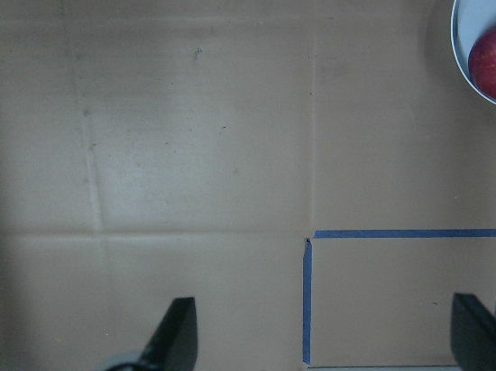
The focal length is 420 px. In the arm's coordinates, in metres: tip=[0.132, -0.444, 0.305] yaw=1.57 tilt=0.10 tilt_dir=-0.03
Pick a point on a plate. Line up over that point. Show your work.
Plate: pixel (485, 2)
Going straight down, the gripper lands at: (303, 152)
Offset right in the image: about 0.184 m
Offset up in the image: about 0.150 m
Image right, in the arm's axes = (cos(yaw), sin(yaw)) = (cos(1.57), sin(1.57)) = (0.001, 1.000)
Image up, in the arm's axes = (-sin(yaw), cos(yaw)) = (-1.000, 0.001)
Move = offset right * image right + offset up * image up = 0.184 * (0.001, 1.000) + 0.150 * (-1.000, 0.001) = (-0.150, 0.184) m
Target = tip + move = (0.132, -0.444) + (-0.150, 0.184) = (-0.018, -0.260) m
Distance to move = sqrt((-0.150)^2 + 0.184^2) = 0.237 m
Lined up before moving (within 0.02 m)? 0.237 >= 0.02, so no
